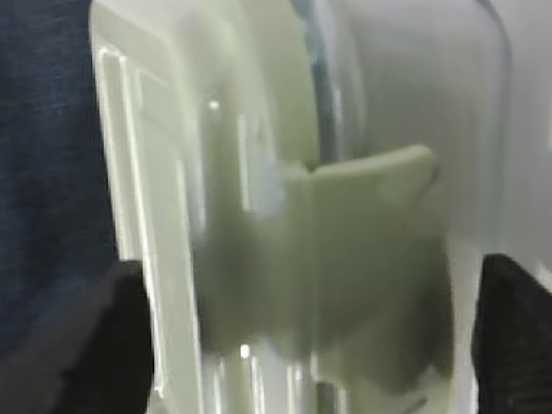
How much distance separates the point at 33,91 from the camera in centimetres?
28.5

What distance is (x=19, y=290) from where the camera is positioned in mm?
284

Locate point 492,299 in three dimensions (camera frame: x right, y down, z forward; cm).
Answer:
(3.3, 1.4, 10.9)

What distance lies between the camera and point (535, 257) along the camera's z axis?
0.133 metres

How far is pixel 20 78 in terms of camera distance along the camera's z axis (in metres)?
0.286

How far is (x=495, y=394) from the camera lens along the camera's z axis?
0.110 metres

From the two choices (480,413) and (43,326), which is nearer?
(480,413)

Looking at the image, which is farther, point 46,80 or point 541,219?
point 46,80

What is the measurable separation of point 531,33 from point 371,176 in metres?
0.046

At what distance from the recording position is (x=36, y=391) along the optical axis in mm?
84

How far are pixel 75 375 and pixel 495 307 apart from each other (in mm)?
60

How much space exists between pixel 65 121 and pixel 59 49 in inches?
1.18

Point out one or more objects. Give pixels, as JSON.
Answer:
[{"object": "lunch box", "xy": [270, 211]}]

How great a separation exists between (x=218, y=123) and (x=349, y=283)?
0.099ft

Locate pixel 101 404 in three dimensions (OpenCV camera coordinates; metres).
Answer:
(-0.023, 0.027, 0.100)

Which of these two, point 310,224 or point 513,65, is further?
point 513,65

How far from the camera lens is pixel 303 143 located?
9.8 cm

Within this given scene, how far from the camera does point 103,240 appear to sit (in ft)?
0.950
